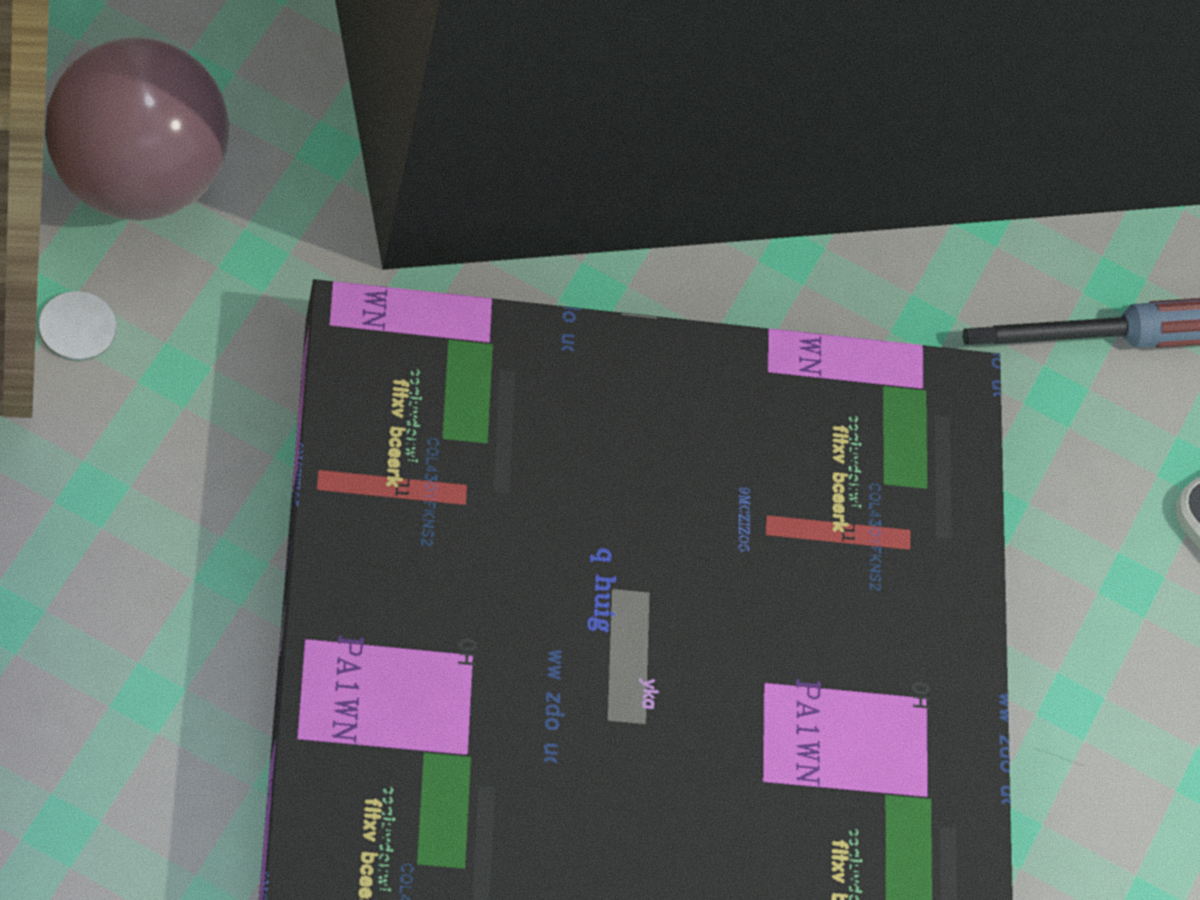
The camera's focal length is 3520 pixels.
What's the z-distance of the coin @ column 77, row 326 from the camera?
about 1.087 m

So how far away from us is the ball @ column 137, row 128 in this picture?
about 1.063 m

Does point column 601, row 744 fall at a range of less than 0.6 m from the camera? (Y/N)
N

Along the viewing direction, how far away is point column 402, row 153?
about 1.061 m

